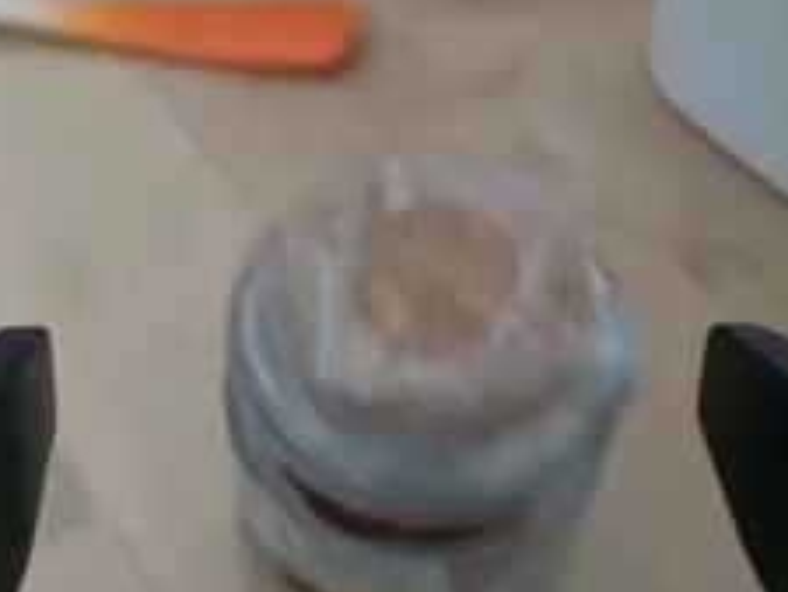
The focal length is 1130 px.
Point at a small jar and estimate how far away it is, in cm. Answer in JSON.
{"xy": [436, 327], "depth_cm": 10.1}
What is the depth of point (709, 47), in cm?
17.6
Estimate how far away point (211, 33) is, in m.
0.21
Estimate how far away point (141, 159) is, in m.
0.19
